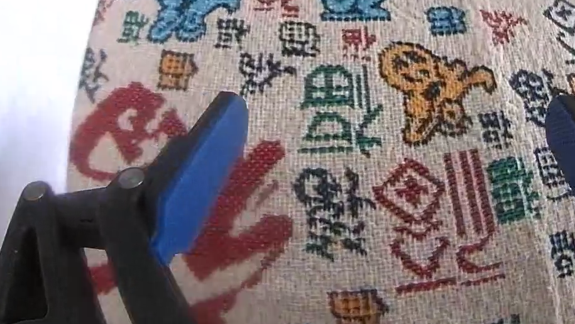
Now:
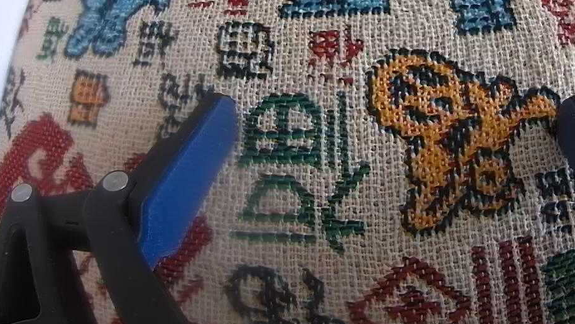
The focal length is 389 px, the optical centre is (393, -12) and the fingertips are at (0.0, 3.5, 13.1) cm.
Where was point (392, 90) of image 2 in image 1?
[394, 64]
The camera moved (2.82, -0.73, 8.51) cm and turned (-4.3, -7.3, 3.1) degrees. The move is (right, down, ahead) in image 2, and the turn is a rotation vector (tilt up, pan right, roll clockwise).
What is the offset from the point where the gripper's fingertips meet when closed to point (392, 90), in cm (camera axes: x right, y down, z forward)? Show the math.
Same point in image 1: (394, 64)
Lens distortion: small
Without the rotation = (394, 64) rotated by (4.3, 7.3, -3.1) degrees = (447, 33)
Disparity in y = 33 - 90 = -57 px
Pixels from centre = 33 - (-12) = 45 px
Depth = (focal length * move down - pixels from centre * move ahead) / disparity = (389 * (-0.73) - 45 * 8.51) / (-57) = (-283.97 - 382.95) / (-57) = -666.92 / (-57) = 11.7 cm
Right of the camera = (x - centre x) * depth / focal length = (392 - 393) * 11.7 / 389 = 0.0 cm
Down from the camera = (y - centre y) * depth / focal length = (90 - (-12)) * 11.7 / 389 = 3.1 cm
Offset = (right, down, depth) - fingertips = (0.0, 3.1, 11.7) - (0.0, 3.5, 13.1) = (0.0, -0.4, -1.4) cm
Between the fingers? yes
